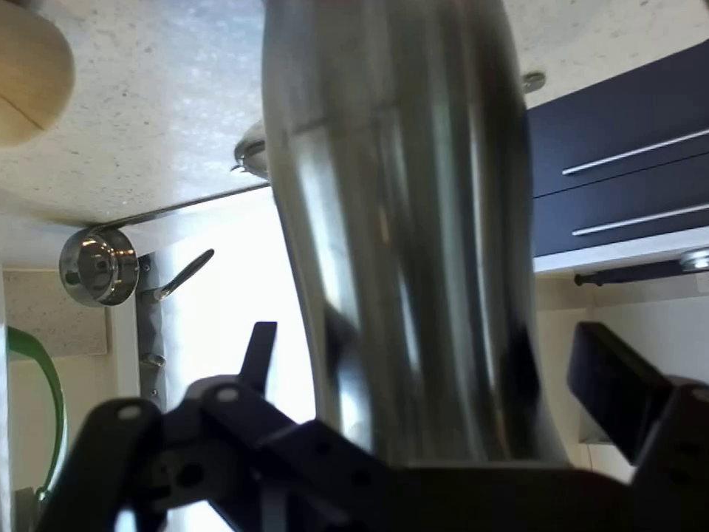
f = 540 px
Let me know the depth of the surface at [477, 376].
15.3 cm.

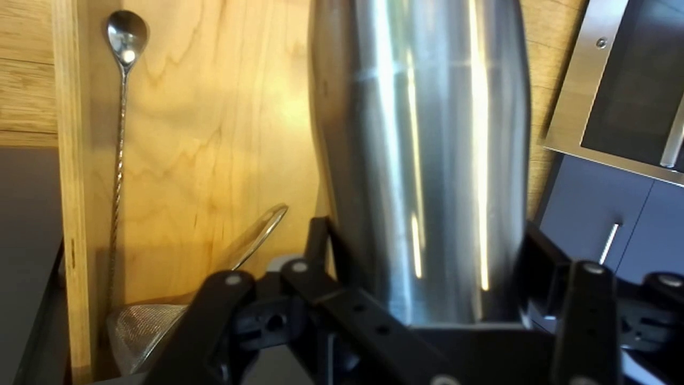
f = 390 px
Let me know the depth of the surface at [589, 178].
131.6 cm.

